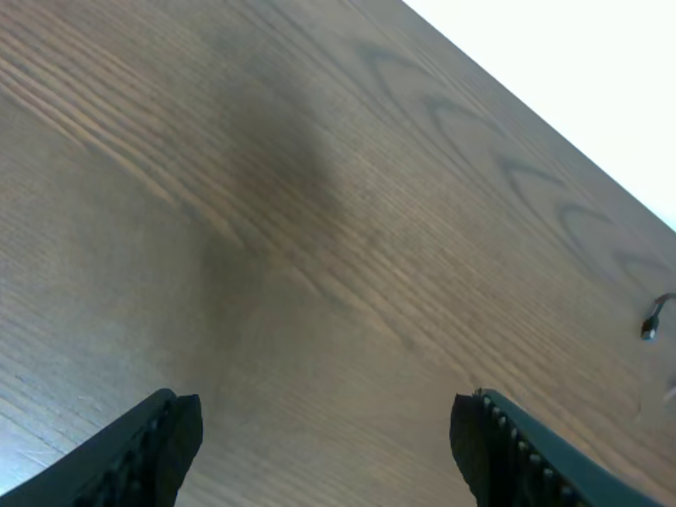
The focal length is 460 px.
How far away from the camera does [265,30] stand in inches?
16.65

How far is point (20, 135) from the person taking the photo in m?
0.313

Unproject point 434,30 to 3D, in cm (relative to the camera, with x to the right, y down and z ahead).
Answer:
(11.0, -25.4, 52.2)

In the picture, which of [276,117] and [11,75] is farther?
[276,117]

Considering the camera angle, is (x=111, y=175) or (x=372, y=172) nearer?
(x=111, y=175)

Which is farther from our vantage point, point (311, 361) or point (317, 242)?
point (317, 242)

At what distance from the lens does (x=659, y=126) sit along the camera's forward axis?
0.518m

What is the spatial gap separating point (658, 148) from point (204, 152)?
517mm

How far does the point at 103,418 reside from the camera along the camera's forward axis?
0.294 m

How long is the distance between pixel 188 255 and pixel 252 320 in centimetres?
7.0

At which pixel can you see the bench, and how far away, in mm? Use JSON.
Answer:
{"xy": [157, 211], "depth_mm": 341}

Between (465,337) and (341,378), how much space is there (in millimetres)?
136

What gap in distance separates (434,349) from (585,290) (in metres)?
0.226

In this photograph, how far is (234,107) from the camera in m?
0.390

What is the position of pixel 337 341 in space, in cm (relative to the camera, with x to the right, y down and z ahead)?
(-0.1, 7.3, 37.8)

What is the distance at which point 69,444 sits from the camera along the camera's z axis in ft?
0.927

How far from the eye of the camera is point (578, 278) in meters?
0.525

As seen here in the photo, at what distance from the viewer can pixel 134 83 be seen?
1.171 ft
